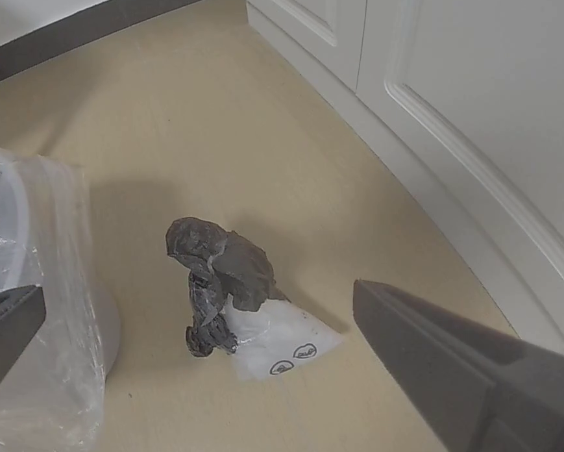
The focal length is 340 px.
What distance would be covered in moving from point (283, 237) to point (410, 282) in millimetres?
168

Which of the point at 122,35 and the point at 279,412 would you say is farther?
the point at 122,35

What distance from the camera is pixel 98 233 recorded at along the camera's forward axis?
0.449 m

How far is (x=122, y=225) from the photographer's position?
456mm

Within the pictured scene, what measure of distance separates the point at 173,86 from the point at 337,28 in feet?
1.154

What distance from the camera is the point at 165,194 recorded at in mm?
482

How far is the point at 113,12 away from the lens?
2.167ft

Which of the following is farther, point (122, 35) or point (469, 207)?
point (122, 35)

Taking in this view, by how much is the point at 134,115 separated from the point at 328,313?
46.9 cm

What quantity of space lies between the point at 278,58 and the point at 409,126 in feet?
1.209

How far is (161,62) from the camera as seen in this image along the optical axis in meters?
0.634

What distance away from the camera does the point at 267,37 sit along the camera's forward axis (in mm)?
643

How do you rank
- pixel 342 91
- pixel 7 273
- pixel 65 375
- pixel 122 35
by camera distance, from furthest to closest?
pixel 122 35, pixel 342 91, pixel 65 375, pixel 7 273

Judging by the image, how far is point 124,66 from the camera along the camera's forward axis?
631 mm

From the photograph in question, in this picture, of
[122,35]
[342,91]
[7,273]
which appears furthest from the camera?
[122,35]

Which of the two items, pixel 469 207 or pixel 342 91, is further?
pixel 342 91

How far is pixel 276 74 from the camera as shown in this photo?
1.984 feet

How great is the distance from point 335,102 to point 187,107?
0.266m

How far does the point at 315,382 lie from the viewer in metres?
0.376

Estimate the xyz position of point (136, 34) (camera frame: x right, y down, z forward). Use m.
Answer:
(-0.358, -0.475, 0.697)

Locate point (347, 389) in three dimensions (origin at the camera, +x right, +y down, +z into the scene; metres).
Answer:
(0.075, 0.178, 0.372)

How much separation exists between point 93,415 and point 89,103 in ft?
1.933

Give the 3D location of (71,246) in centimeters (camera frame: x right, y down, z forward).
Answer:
(-15.6, 2.3, 22.7)
